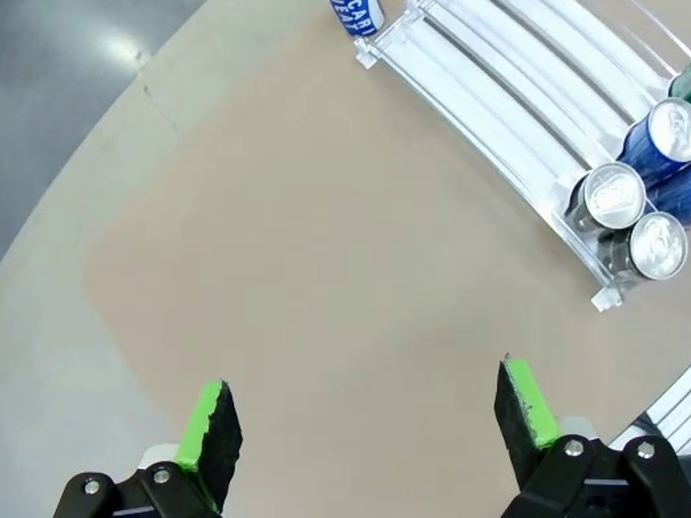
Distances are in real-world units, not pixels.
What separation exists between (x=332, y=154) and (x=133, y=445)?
5.103 ft

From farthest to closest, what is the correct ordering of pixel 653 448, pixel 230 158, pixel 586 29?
pixel 230 158
pixel 586 29
pixel 653 448

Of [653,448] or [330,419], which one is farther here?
[330,419]

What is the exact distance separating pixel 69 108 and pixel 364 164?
1.87 meters

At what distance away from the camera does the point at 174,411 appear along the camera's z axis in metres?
0.57

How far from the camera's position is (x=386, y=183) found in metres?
0.51

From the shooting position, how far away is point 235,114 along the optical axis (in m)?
0.56

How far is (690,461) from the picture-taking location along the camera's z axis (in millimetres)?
511

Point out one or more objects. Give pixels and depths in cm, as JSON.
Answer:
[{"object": "rack", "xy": [502, 45], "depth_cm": 47.3}]

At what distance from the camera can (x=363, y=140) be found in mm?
516

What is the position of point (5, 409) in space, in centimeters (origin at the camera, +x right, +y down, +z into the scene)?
(-161.8, 73.7, 182.4)

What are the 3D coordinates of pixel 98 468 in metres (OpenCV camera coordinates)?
(-0.985, 0.852, 1.639)

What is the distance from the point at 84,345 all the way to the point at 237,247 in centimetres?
149.5

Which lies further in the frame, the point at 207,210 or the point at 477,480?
the point at 207,210

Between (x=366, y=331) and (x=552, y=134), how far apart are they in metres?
0.28

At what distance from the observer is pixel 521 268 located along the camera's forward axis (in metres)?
0.47

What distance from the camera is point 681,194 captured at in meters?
0.32

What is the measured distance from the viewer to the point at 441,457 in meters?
0.47
